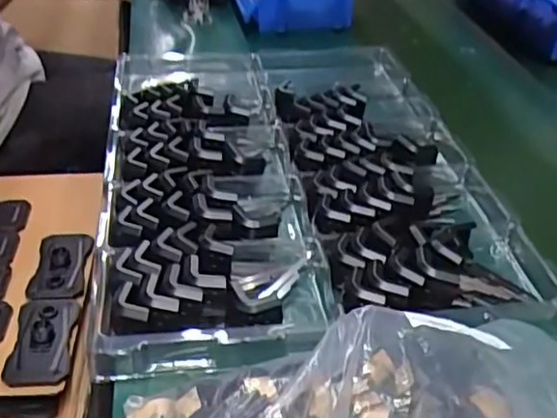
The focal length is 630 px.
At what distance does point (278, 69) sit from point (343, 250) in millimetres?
410

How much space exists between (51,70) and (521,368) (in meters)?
1.00

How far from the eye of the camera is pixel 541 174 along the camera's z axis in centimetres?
89.8

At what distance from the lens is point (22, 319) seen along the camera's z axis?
620 millimetres

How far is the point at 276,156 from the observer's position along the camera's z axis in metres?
0.67

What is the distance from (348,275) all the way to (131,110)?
1.039 feet

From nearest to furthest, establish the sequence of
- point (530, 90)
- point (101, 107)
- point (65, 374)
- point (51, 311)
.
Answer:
1. point (65, 374)
2. point (51, 311)
3. point (530, 90)
4. point (101, 107)

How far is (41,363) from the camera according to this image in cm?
58.4

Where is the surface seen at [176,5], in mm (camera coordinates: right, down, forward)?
(-169, -336, 1033)

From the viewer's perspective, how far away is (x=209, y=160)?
0.59 meters

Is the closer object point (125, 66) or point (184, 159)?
point (184, 159)

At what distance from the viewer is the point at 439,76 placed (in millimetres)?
978

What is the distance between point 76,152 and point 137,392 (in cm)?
60.3

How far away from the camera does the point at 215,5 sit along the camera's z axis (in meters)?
1.02

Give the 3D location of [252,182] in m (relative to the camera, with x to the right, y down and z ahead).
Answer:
(-0.025, -0.025, 0.603)

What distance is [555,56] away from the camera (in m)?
0.93

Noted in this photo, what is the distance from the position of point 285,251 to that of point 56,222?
355mm

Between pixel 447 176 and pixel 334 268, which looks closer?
pixel 334 268

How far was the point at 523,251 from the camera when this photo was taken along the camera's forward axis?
0.56 m

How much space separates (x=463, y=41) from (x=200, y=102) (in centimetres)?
49.1

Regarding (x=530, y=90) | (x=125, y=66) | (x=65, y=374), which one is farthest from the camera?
(x=530, y=90)

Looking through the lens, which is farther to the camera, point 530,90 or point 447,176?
point 530,90

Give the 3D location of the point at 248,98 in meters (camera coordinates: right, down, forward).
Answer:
(-0.037, -0.134, 0.769)
